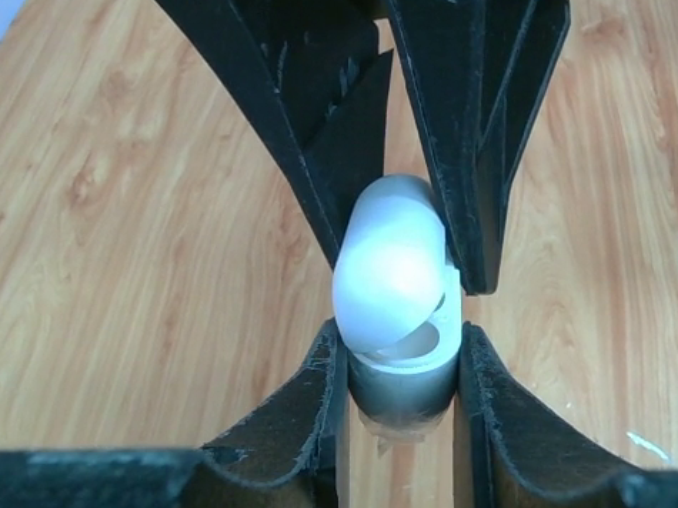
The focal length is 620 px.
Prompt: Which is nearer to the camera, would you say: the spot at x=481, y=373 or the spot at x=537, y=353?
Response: The spot at x=481, y=373.

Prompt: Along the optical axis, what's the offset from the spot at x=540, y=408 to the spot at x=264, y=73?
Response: 3.8 centimetres.

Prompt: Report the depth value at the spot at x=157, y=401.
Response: 43.3 centimetres.

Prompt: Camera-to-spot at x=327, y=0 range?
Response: 15.0 centimetres.

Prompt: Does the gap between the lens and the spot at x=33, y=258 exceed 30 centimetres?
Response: Yes.

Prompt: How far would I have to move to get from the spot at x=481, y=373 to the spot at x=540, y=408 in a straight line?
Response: 1.7 centimetres.

